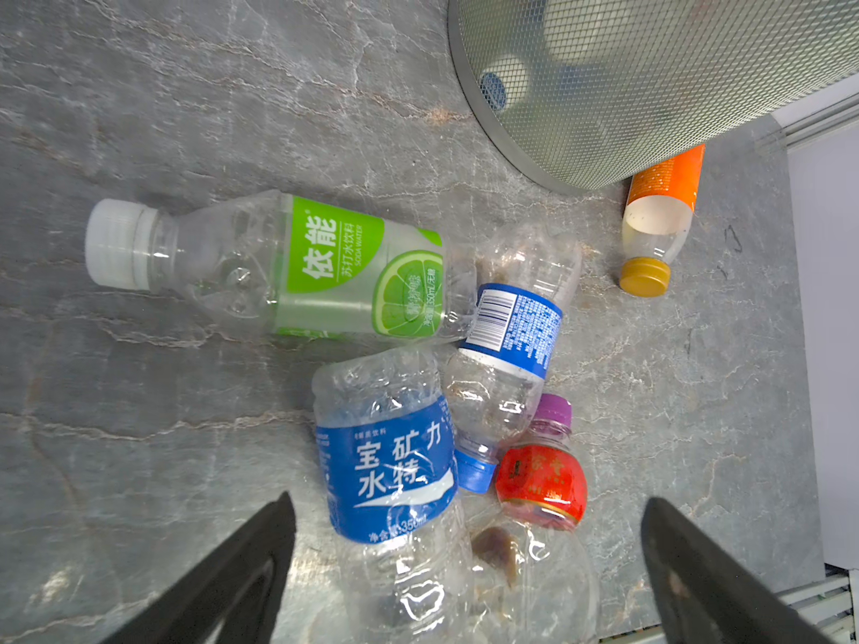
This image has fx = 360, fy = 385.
Annotating this image, I draw a line starting at the orange bottle located at (664, 189) and ending at the gripper. Does it head left or right?

Left.

If I widen the canvas only on the side opposite where the small red-labelled bottle located at (543, 484) lies relative to the gripper, do I extend the left or right edge?

Left.

